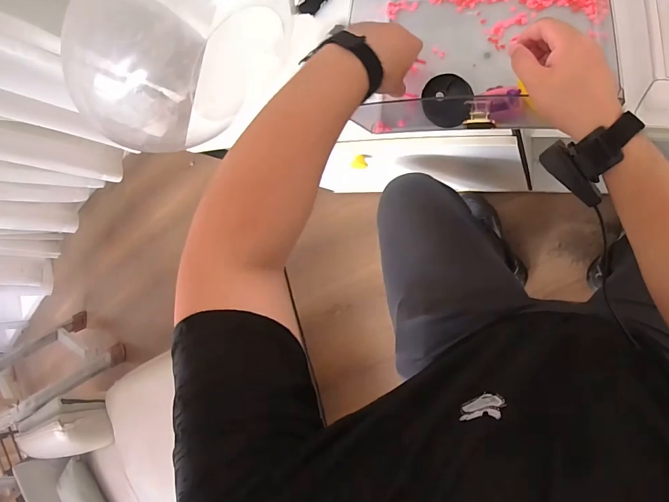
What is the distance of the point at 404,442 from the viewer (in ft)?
0.84

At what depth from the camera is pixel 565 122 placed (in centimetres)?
30.7

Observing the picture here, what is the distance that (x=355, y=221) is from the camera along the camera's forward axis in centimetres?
133.3

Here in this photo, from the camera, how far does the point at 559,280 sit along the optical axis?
995 mm

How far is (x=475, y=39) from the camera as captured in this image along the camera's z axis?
0.50 meters

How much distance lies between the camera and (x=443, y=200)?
67.6 centimetres

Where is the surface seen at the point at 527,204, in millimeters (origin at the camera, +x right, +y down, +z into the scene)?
(537, -131, 1081)

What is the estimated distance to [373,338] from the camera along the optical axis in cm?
136.9

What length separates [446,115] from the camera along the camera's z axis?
500mm

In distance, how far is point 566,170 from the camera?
0.34 meters
